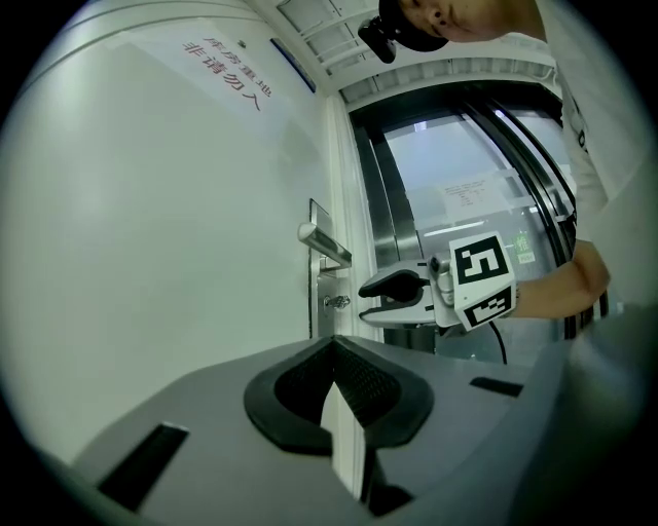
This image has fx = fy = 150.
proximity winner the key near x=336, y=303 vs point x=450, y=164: The key near x=336, y=303.
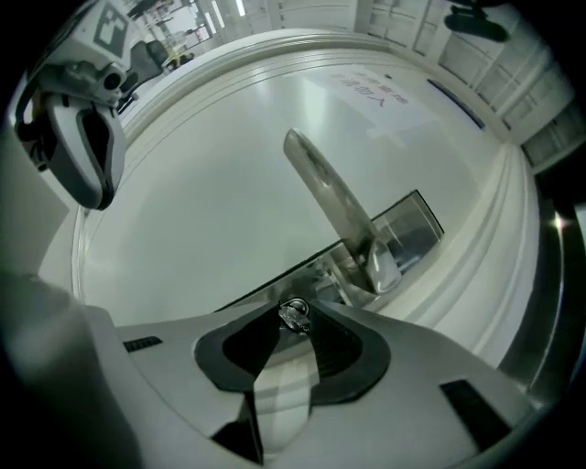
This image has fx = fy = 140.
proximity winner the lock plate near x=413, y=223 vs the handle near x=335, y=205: The handle.
